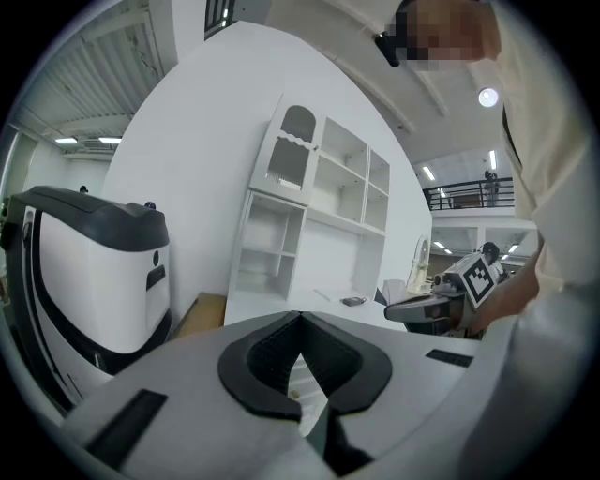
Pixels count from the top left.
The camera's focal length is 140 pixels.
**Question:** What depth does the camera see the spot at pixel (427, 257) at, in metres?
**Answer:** 1.935 metres

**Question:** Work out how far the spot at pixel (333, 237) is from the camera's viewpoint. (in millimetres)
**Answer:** 1083 millimetres

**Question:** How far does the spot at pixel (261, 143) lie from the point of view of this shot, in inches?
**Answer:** 31.8 inches

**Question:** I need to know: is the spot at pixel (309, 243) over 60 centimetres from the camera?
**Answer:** yes

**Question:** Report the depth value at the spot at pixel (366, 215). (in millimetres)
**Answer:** 1172 millimetres

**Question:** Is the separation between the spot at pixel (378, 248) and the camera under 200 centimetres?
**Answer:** yes

